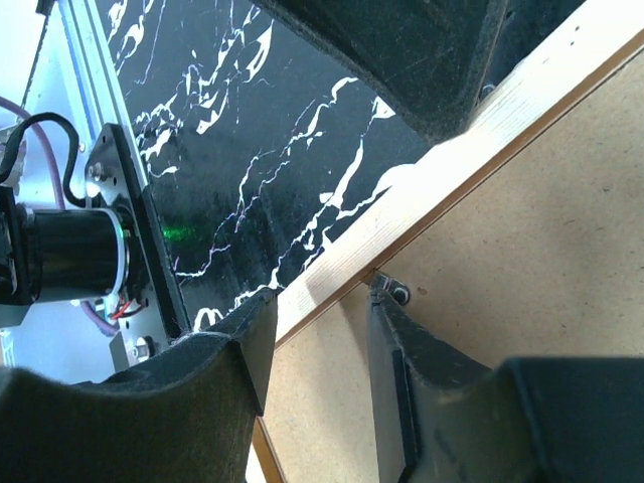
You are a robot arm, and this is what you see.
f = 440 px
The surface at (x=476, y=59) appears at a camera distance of 4 in.
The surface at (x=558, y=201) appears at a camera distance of 4 in.
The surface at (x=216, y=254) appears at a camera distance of 10 in.
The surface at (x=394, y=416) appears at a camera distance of 3 in.
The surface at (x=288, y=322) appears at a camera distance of 7 in.
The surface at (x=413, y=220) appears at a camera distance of 5 in.
